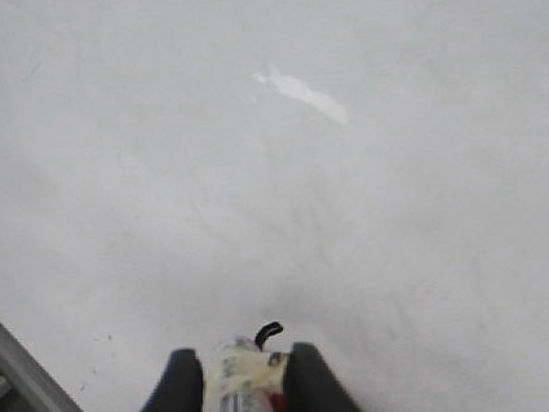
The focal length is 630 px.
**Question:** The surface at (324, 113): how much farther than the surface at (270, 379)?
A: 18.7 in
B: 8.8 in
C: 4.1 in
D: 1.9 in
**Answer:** C

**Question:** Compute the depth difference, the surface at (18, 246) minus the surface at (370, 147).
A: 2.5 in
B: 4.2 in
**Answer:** B

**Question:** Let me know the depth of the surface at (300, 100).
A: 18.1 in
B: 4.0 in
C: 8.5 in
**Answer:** C

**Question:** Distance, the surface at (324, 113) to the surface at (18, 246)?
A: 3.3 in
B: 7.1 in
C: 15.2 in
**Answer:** B

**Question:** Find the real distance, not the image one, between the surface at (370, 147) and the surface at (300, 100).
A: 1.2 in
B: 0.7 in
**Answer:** A

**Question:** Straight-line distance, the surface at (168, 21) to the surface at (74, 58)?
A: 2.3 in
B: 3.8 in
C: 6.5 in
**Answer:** A

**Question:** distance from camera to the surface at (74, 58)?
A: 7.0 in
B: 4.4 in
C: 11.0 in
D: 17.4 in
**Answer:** C

